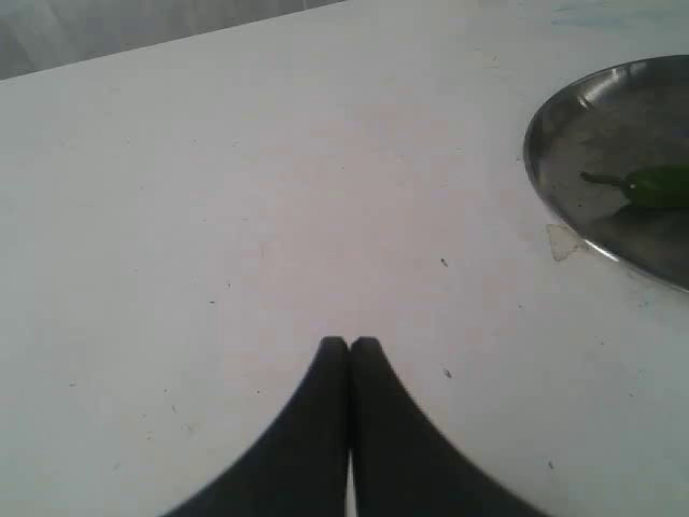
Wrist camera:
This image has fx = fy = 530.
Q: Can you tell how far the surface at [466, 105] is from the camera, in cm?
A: Approximately 43.8 centimeters
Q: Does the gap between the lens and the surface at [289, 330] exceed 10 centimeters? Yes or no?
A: Yes
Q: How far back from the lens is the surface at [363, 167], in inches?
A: Approximately 15.5 inches
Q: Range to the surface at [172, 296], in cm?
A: Approximately 31.5 centimeters
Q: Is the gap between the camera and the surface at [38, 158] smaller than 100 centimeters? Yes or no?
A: Yes
